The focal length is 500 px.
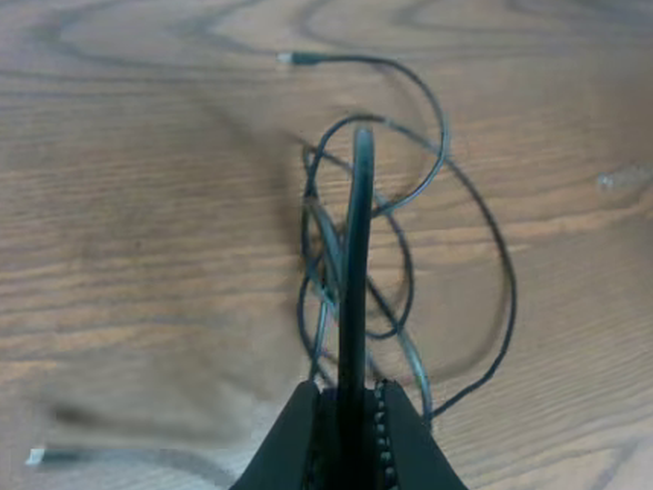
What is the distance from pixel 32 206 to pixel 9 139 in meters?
0.05

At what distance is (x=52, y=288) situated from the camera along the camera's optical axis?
340 mm

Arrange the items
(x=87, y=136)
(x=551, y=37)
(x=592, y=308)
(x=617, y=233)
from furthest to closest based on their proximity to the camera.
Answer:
1. (x=551, y=37)
2. (x=617, y=233)
3. (x=592, y=308)
4. (x=87, y=136)

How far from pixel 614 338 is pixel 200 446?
355 mm

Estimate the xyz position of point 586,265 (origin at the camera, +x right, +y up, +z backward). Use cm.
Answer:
(23.9, -1.9, -44.1)

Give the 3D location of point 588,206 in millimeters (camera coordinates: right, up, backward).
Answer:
(252, 37, -461)

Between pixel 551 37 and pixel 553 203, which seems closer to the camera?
pixel 553 203

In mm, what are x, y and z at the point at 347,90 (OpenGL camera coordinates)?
(19, 137, -436)

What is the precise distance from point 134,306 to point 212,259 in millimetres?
61

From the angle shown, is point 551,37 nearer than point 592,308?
No

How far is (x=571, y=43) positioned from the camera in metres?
0.52

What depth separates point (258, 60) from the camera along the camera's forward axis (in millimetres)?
424

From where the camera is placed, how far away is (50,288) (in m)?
0.34

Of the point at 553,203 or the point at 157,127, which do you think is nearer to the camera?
the point at 157,127

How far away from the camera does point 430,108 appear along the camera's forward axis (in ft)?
1.48

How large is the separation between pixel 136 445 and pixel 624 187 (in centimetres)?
48.5

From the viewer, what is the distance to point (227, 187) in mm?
386

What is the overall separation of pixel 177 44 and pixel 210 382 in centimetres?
27.2

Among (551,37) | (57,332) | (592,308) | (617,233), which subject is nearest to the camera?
(57,332)

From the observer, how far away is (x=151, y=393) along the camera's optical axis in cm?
33.5

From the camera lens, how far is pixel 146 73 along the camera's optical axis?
0.40m

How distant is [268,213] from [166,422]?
16.3 cm

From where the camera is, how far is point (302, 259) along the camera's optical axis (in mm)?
383
